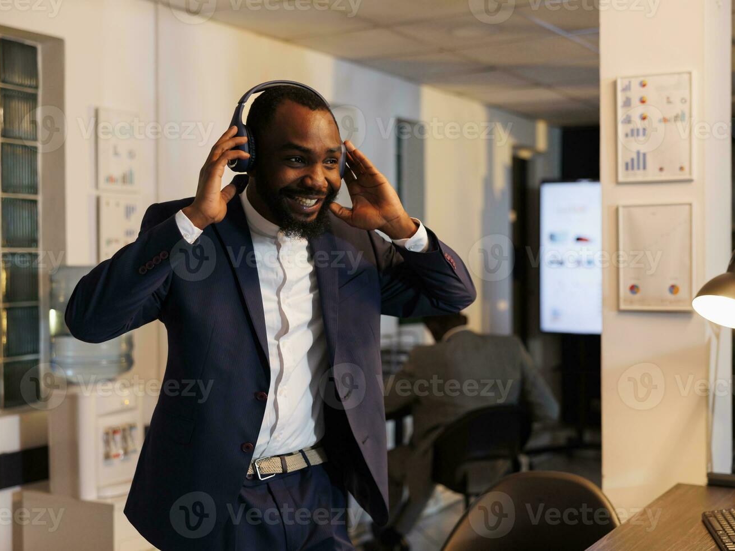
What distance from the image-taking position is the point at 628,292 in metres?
2.68

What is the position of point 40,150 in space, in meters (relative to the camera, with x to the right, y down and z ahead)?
(-1.40, -0.53, 3.49)

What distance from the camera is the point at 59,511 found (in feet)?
10.7

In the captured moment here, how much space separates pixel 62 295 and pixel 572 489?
7.37ft

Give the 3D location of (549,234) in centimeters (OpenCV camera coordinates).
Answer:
(154, -35, 683)

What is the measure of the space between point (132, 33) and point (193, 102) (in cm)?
43

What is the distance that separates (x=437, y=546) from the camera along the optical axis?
448cm

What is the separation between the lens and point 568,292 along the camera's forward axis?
6.75 m

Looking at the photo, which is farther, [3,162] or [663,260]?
[3,162]

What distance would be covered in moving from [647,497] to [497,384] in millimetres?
1612

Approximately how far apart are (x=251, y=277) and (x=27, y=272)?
202cm

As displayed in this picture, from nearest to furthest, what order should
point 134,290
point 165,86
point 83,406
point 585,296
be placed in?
point 134,290 → point 83,406 → point 165,86 → point 585,296

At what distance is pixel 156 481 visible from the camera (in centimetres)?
173

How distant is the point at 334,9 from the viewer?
3.88 meters

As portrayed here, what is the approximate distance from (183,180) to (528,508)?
2.49 meters

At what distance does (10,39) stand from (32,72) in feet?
0.51

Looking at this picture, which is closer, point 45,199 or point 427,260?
point 427,260

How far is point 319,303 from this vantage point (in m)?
1.86

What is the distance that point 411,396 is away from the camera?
13.6 ft

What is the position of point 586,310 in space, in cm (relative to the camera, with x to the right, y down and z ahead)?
(182, 29, 667)

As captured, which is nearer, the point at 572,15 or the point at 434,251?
the point at 434,251

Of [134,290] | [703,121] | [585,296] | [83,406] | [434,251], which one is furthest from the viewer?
[585,296]

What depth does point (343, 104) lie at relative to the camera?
4902 mm
